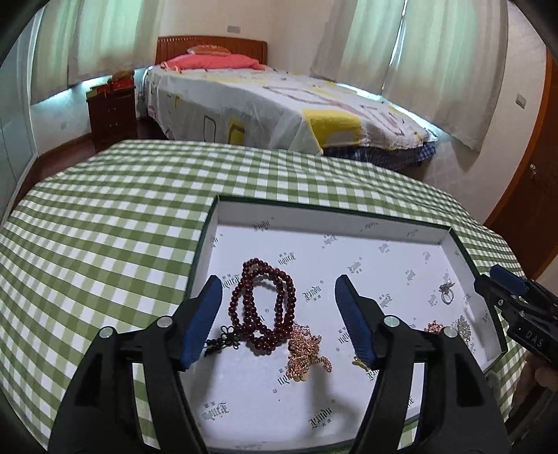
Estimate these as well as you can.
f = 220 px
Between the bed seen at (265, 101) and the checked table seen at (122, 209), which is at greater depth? the bed
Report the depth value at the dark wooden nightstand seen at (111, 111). 120.4 cm
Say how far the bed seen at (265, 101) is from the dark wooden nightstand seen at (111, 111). 169.9 cm
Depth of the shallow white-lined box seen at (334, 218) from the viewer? 23.1 cm
